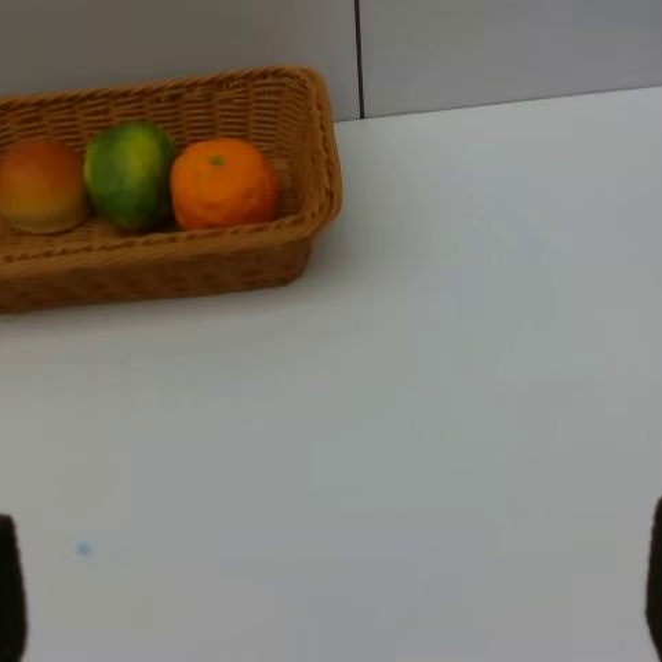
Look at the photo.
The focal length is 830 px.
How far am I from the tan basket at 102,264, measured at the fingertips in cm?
That's about 38.8 cm.
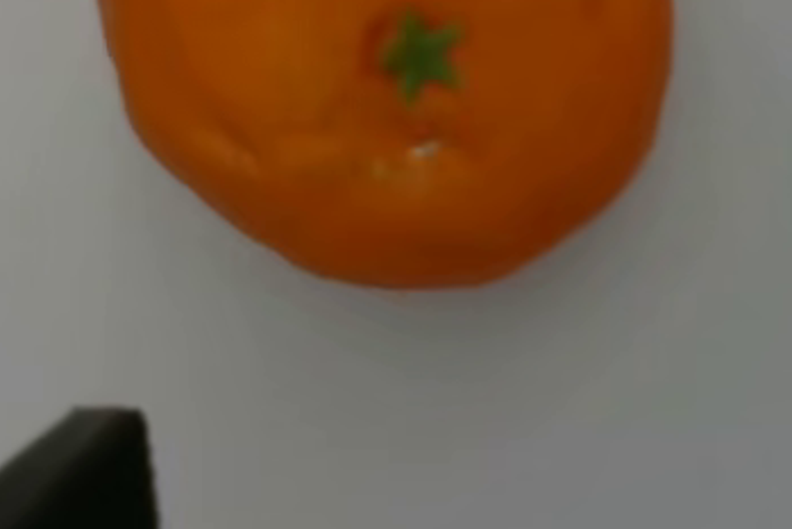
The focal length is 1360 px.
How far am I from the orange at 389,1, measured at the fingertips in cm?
That's about 5.8 cm.
